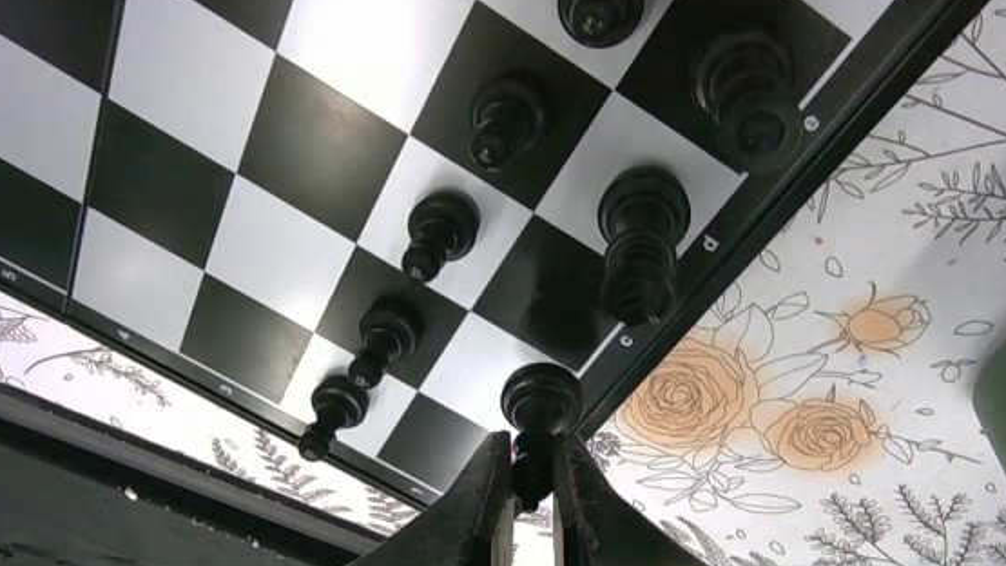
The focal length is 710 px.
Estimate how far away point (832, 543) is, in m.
0.226
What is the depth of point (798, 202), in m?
0.148
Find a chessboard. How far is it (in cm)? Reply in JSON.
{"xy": [211, 109], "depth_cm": 15.6}
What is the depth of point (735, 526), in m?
0.228
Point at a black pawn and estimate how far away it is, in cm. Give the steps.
Location: (444, 222)
Opposite edges: (408, 232), (473, 242)
Apparent span = √((473 - 408)² + (242 - 232)²) = 66 px
Actual span ≈ 1.4 cm
Depth = focal length · actual span / apparent span = 710 · 1.4 / 66 = 15.1 cm
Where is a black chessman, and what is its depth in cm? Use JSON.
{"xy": [541, 400], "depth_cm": 16.3}
